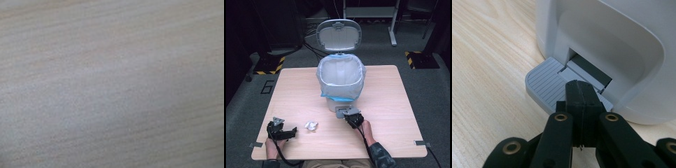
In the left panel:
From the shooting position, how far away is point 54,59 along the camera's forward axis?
0.383 feet

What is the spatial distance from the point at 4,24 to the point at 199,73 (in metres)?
0.080

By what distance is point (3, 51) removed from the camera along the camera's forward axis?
0.385 ft

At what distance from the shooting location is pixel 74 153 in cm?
9.9

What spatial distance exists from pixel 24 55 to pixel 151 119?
54 millimetres

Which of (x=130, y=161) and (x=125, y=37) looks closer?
(x=130, y=161)

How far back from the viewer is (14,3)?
0.130 meters

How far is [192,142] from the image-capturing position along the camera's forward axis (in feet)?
0.340

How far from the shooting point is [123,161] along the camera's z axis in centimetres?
9.9

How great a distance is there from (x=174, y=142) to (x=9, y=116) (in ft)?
0.189

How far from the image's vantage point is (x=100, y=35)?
124mm

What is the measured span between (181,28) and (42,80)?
60mm

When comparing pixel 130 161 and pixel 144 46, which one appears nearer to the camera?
pixel 130 161

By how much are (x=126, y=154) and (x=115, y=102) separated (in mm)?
19

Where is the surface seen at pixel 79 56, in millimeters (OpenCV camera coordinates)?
(-13, -10, 118)

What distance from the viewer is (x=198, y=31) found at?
5.02 inches

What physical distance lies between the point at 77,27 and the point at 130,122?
0.046 m

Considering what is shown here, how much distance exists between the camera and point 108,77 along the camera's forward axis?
0.114 m

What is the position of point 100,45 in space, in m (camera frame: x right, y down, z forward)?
(-0.005, -0.015, 0.121)

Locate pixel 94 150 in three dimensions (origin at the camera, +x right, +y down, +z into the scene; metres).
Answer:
(-0.006, 0.022, 0.100)
